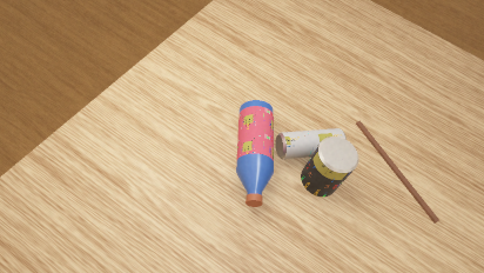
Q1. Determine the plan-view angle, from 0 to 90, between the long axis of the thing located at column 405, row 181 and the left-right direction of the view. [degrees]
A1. 60

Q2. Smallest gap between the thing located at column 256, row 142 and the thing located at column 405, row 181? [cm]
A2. 20

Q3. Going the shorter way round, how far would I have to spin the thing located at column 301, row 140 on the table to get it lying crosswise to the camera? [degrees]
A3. 11

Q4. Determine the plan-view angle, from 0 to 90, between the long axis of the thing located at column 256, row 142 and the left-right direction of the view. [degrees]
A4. 88

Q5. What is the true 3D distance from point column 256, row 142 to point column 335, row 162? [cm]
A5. 14

